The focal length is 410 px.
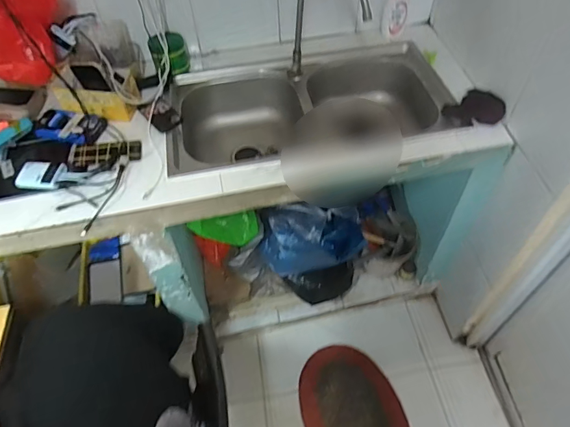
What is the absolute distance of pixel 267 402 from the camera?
1.425 metres

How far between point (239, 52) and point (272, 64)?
0.412 ft

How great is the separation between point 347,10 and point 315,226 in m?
0.658

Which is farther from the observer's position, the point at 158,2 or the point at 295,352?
the point at 295,352

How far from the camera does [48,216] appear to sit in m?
0.920

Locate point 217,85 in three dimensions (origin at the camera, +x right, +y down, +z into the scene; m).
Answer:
(-0.194, -0.370, 1.208)

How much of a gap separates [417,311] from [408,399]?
1.075 feet

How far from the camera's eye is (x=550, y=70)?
84.0cm

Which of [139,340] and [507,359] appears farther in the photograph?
[507,359]

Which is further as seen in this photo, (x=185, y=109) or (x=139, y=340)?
(x=185, y=109)

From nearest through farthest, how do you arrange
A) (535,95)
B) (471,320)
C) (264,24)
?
(535,95), (264,24), (471,320)

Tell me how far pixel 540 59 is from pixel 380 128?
0.493m

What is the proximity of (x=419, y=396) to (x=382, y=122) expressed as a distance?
936 mm

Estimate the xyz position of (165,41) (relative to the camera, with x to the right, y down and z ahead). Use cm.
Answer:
(-31.0, -44.5, 109.0)

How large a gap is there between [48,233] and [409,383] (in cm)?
122.4

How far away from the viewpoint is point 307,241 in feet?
4.502

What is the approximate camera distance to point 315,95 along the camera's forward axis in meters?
1.275

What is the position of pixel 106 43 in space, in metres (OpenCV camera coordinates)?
(-0.453, -0.431, 1.070)

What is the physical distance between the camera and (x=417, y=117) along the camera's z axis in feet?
4.007

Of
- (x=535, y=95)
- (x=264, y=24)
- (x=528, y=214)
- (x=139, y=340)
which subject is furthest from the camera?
(x=264, y=24)

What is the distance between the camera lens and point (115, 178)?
980mm

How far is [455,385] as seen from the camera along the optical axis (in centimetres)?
142.2

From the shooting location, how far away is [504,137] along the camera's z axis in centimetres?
101.0
